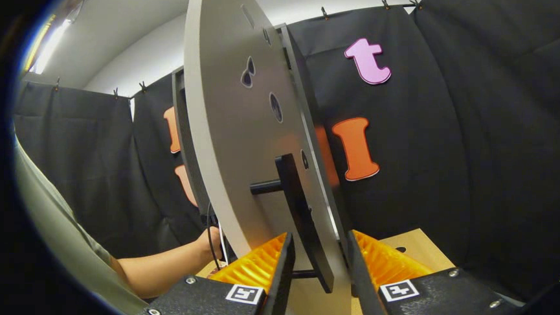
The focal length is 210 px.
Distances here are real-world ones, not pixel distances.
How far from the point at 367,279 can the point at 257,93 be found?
0.629 feet

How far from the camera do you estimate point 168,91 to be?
0.888 meters

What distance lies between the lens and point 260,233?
0.130 meters

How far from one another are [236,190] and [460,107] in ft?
3.165

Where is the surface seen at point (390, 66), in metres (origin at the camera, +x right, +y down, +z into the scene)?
(0.441, -0.419, 0.682)

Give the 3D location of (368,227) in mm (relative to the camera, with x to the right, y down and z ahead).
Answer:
(342, 334, 748)

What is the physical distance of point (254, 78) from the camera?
19.2cm

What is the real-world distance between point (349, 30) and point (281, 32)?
52.7 centimetres

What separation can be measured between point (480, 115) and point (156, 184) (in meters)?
1.569

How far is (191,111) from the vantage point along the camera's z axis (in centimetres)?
10.9

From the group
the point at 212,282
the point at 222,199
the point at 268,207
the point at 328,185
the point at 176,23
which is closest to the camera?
the point at 212,282

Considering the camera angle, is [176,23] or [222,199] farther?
[176,23]

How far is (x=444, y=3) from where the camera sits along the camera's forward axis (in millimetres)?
498

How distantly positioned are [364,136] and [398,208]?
363mm

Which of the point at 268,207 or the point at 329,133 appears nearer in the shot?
the point at 268,207

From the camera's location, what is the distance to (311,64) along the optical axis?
751 mm

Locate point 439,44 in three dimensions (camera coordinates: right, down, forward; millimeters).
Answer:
(716, -586, 606)

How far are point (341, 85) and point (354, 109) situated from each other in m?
0.120

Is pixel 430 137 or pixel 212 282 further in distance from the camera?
pixel 430 137

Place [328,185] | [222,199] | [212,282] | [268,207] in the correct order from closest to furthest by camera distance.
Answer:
[212,282] → [222,199] → [268,207] → [328,185]

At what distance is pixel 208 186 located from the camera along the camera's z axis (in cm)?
11.1

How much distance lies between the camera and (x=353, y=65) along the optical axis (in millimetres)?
716

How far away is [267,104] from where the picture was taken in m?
0.218
